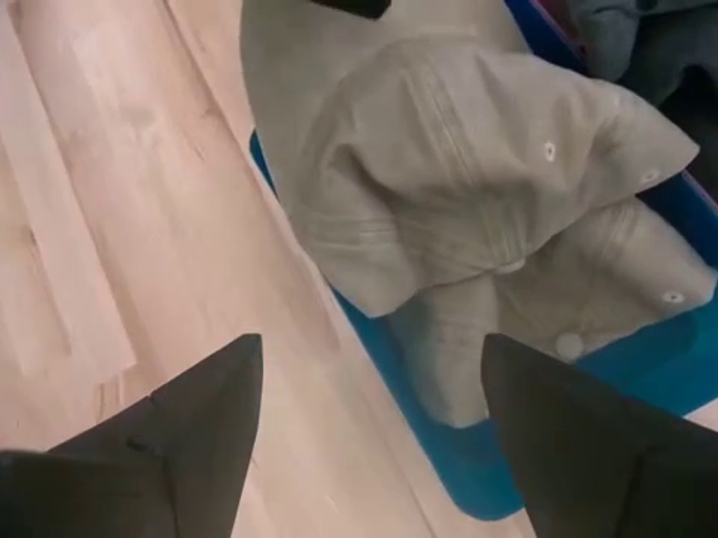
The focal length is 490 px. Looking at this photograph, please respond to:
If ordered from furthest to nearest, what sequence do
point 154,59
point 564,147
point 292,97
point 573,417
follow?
point 154,59 > point 292,97 > point 564,147 > point 573,417

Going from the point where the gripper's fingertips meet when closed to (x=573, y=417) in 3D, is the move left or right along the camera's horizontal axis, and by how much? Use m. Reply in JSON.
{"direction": "right", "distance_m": 0.028}

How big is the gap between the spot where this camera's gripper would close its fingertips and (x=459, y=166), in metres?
0.129

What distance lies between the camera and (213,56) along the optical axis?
1.281 feet

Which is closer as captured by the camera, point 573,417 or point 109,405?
point 573,417

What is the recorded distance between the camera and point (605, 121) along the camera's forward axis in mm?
215

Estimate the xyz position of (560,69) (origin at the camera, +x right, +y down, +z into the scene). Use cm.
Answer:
(9.1, -9.1, 22.6)

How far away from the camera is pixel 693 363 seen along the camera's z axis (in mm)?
292

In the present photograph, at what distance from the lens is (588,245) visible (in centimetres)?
26.6

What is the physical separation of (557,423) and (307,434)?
0.860 feet

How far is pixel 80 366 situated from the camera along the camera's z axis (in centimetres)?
35.1

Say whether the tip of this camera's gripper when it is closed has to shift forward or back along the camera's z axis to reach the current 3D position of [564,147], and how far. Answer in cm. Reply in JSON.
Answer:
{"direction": "forward", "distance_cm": 10.6}

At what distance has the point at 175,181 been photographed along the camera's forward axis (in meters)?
0.372

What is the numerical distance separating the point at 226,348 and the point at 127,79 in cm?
39.1

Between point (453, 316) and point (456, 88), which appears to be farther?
point (453, 316)

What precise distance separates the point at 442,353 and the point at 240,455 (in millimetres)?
192

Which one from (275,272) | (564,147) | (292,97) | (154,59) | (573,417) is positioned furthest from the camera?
(154,59)

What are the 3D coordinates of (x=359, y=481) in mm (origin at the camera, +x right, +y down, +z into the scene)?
(0, 136, 308)

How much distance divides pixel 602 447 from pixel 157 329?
1.096 feet

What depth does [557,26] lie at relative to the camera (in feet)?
0.904

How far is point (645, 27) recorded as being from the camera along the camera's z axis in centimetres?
22.7

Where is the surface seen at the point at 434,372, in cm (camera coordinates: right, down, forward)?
(4.0, 5.6, 26.5)

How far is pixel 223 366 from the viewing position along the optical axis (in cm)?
8.3

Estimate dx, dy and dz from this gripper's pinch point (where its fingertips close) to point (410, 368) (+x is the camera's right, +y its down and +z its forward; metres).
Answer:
(0.024, 0.037, 0.166)

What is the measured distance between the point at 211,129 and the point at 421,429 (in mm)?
274

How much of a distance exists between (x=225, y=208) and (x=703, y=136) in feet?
0.957

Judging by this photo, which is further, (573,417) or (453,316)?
(453,316)
